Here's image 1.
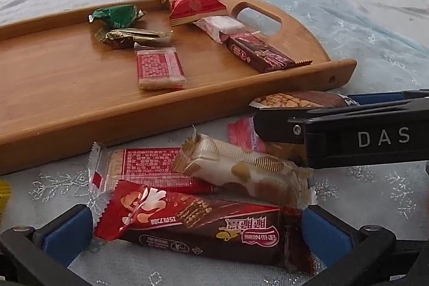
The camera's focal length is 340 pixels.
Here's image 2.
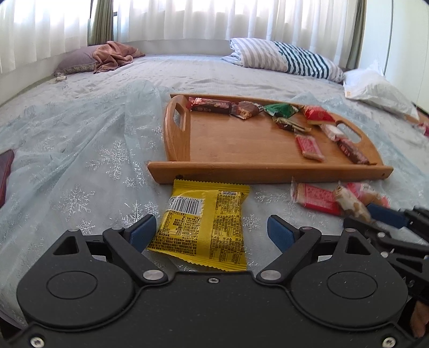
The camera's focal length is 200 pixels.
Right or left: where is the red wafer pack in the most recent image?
right

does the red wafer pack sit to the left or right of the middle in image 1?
left

